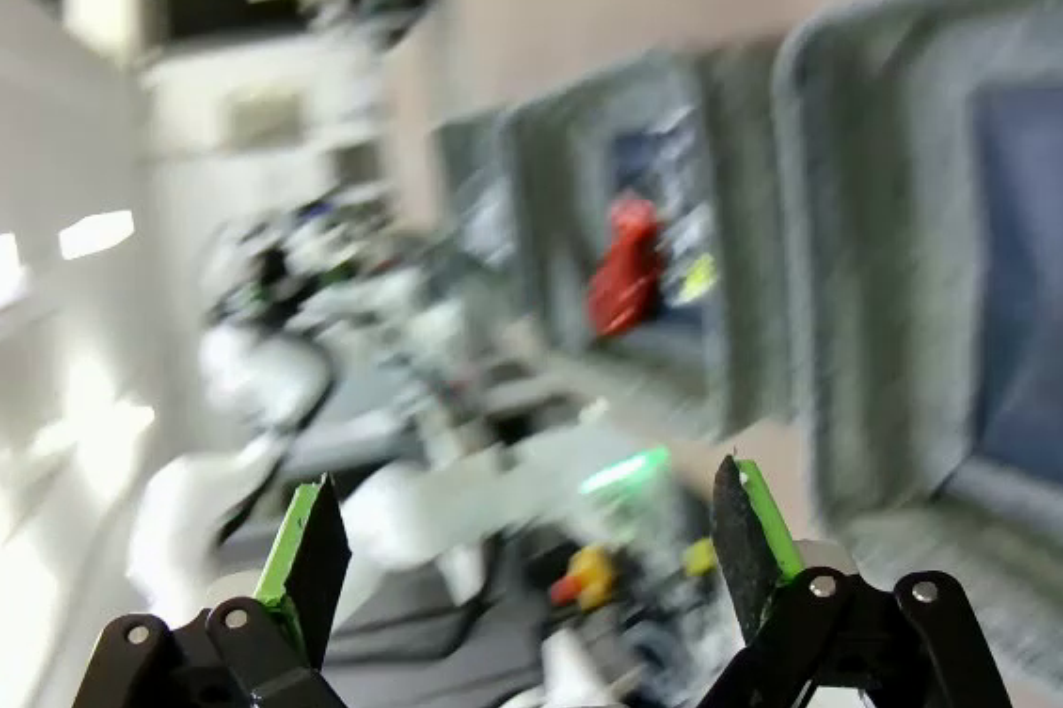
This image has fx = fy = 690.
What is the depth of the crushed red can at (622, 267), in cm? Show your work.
Actual size ≈ 4.6 cm
Opposite edges: (601, 265), (659, 272)
Size in the image = √((659 - 601)² + (272 - 265)²) = 58 px
Distance from the camera = focal length × actual size / size in the image = 690 × 4.6 / 58 = 54.7 cm
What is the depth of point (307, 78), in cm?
522.1
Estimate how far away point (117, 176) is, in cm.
433.9
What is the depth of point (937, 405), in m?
0.268
